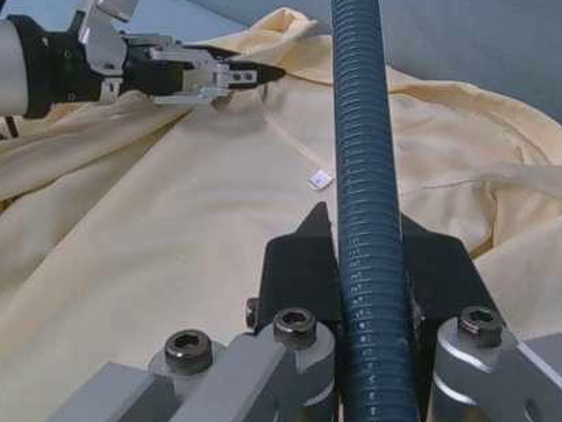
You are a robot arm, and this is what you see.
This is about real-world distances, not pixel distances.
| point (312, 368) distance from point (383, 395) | 2.1 centimetres |
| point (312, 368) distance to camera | 8.8 centimetres |
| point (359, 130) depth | 13.6 centimetres |
